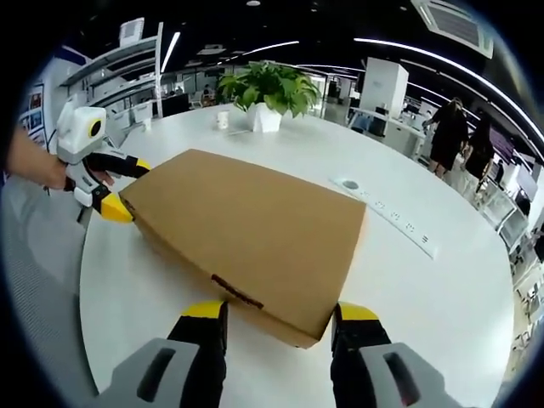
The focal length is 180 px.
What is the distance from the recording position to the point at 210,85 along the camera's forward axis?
15.761 feet

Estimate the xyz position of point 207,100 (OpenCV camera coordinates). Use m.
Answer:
(-2.195, -3.678, 4.373)

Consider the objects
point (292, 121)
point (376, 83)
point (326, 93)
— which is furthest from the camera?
point (326, 93)

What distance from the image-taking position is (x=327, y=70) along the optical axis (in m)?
4.62

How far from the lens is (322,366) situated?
0.14m

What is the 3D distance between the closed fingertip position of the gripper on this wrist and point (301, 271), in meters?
0.02

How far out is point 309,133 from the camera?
0.70m

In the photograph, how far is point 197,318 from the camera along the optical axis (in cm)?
7.9

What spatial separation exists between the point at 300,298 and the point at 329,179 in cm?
35.5

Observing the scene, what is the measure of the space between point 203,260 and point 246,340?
0.11m

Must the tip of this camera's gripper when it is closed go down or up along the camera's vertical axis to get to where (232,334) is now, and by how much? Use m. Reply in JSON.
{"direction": "down", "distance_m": 0.068}

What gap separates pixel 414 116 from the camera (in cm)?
331.6

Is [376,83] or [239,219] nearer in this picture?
[239,219]

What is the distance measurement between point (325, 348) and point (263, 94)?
0.69m

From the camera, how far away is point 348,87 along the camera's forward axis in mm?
4657

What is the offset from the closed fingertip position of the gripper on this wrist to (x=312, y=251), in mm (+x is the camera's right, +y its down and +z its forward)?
(13, -32, 0)

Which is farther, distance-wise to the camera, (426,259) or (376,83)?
(376,83)

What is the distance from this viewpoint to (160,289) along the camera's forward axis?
0.600 ft

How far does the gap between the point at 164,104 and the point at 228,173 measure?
271.6cm

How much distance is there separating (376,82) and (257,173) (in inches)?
235.06

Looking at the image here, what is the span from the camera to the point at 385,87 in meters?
3.46

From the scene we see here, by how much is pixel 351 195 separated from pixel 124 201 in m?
0.41

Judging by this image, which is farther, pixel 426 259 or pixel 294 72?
pixel 294 72

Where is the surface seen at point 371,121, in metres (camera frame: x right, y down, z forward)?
(2.248, -2.383, 3.473)

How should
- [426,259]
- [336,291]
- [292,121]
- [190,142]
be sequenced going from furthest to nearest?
1. [292,121]
2. [190,142]
3. [426,259]
4. [336,291]

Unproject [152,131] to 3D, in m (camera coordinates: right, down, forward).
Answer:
(-0.770, -0.537, 0.800)

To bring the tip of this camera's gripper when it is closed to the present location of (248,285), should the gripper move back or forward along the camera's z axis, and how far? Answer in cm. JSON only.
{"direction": "back", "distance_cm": 2.2}
